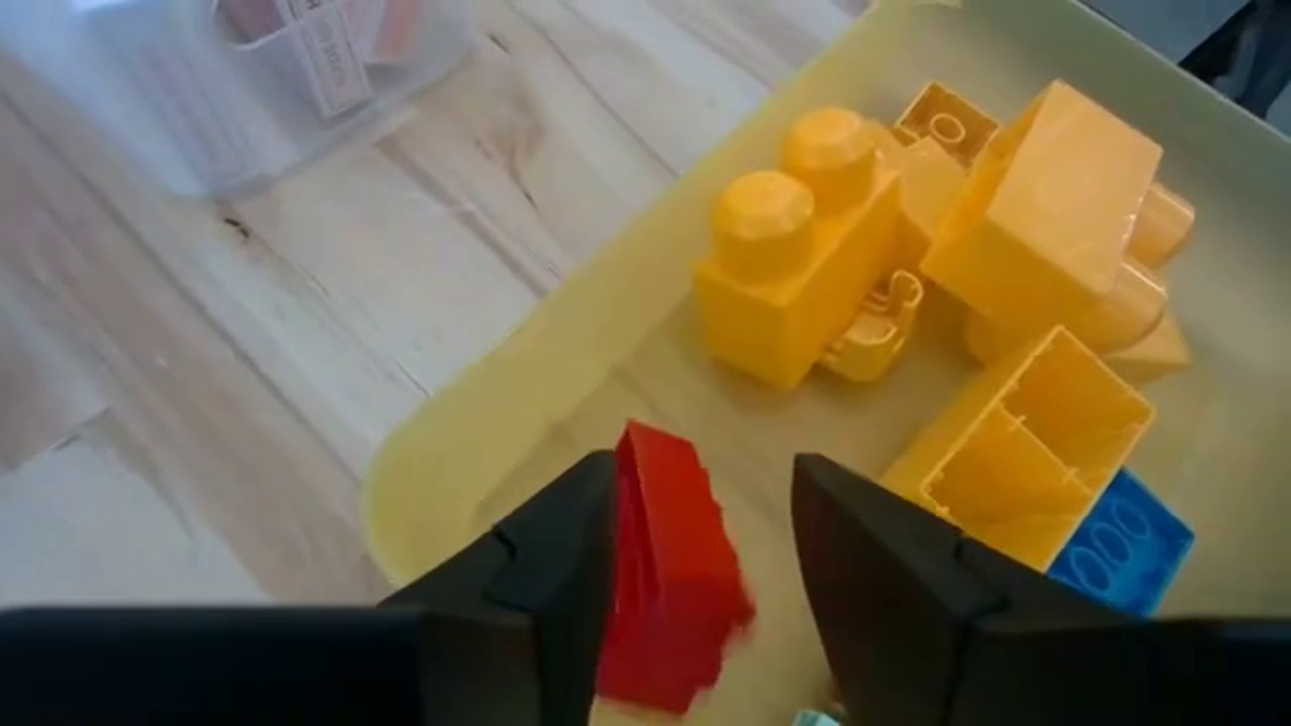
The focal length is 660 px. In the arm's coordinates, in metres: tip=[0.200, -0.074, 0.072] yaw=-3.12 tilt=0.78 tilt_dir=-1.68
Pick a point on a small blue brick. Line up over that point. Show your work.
Small blue brick: at (1122, 555)
Spot straight below the gripper: (643, 557)
Error right in the image ≈ 0.129 m
Error up in the image ≈ -0.002 m
Image right, in the arm's axes = (cos(yaw), sin(yaw)) = (cos(-3.12), sin(-3.12)) = (-1.000, -0.022)
Image up, in the arm's axes = (-sin(yaw), cos(yaw)) = (0.022, -1.000)
Move = error right × image right + error up × image up = 0.129 × (-1.000, -0.022) + (-0.002) × (0.022, -1.000) = (-0.129, -0.001) m
New position = tip + move = (0.200, -0.074) + (-0.129, -0.001) = (0.071, -0.075) m
Distance to move = √((-0.129)² + (-0.001)²) = 0.129 m
Lined up before the move (within 0.02 m)? 0.129 ≥ 0.02, so no
